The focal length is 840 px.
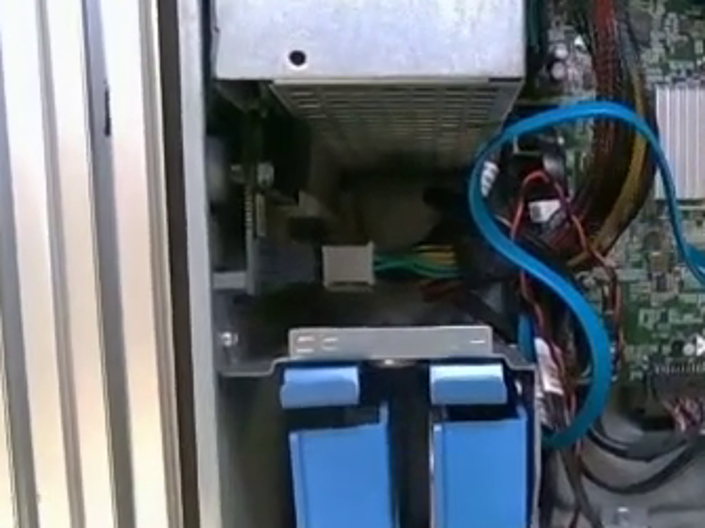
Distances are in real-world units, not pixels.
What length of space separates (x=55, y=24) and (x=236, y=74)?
0.20m

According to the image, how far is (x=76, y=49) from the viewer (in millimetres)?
348

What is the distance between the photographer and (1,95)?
0.35 metres

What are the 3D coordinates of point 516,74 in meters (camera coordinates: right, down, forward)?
(0.033, -0.038, 0.171)

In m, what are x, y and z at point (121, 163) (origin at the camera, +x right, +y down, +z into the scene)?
(-0.089, -0.038, 0.346)

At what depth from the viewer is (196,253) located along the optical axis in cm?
17.3

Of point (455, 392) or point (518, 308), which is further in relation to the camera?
point (518, 308)

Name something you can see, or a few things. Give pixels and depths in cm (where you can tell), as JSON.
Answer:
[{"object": "disk", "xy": [478, 468], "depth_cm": 17.9}, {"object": "blue cable", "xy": [485, 207]}]

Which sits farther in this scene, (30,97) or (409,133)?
(30,97)

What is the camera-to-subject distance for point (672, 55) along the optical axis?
1.018 ft

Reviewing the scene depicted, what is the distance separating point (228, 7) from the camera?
17.5 centimetres

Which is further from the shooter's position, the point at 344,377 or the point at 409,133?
the point at 409,133

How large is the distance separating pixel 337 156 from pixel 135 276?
0.11 m

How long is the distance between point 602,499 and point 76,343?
0.22 meters

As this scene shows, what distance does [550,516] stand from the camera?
1.017 ft

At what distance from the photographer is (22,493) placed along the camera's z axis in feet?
1.12

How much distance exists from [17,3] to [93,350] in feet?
0.44

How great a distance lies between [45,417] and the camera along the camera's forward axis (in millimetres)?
343
